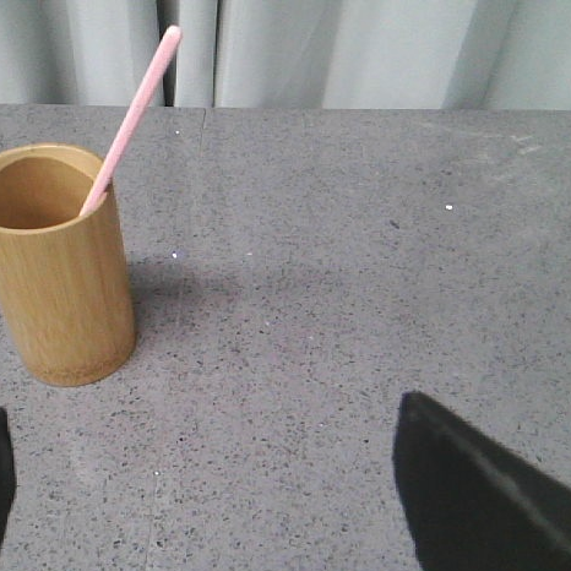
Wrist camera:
Input: If the cup were slid straight up to the top edge of the photo, would it still be in the left half?
(1) no
(2) yes
Output: 2
Input: Pulling the cup toward the side edge of the photo it's farthest from: right or left?
(1) left
(2) right
Output: 2
